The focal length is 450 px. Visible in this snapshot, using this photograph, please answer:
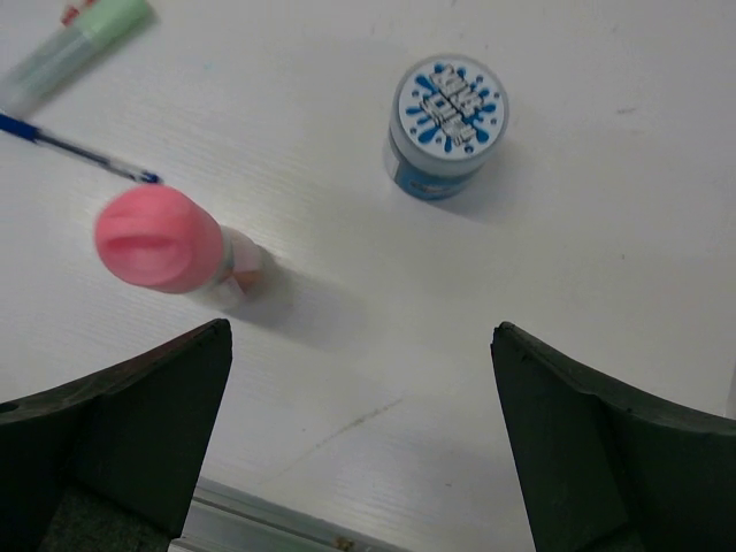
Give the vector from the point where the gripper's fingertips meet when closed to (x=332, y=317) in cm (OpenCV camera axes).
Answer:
(-2.4, 1.1, 14.8)

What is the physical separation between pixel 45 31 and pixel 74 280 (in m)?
0.18

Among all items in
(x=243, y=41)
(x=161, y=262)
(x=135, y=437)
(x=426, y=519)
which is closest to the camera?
(x=135, y=437)

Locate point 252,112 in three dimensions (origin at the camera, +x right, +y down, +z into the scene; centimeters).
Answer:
(-8.7, -11.1, 31.0)

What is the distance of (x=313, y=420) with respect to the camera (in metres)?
0.29

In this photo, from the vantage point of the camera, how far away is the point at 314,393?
291 mm

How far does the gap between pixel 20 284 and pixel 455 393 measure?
293 mm

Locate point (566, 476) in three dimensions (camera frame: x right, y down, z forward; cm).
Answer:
(3.8, 4.1, 8.9)

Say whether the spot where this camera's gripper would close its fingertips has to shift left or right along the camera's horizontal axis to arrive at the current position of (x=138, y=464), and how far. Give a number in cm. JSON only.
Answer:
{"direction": "left", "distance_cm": 4.4}

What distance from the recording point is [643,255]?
1.019ft

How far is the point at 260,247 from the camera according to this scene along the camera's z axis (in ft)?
0.99

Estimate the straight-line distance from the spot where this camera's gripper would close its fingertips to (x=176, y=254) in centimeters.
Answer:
7.9

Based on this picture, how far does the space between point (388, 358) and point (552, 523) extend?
201mm

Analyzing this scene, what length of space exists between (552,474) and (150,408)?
8.8cm

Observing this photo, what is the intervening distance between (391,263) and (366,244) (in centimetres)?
2.1

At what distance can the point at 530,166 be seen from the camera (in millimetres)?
314

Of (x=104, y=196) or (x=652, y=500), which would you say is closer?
(x=652, y=500)

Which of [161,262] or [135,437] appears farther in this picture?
[161,262]

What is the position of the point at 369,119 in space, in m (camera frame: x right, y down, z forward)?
(-0.006, -0.107, 0.313)

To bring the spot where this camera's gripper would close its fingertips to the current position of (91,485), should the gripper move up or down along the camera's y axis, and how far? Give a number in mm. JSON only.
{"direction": "down", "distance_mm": 18}

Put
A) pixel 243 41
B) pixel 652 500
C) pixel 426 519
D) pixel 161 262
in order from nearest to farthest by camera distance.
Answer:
pixel 652 500, pixel 161 262, pixel 426 519, pixel 243 41

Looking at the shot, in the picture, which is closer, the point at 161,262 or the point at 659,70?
the point at 161,262

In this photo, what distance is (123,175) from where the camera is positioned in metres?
0.30

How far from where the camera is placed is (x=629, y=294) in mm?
307

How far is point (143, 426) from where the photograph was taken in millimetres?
95

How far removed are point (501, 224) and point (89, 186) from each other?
28.0cm

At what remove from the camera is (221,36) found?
1.035 feet
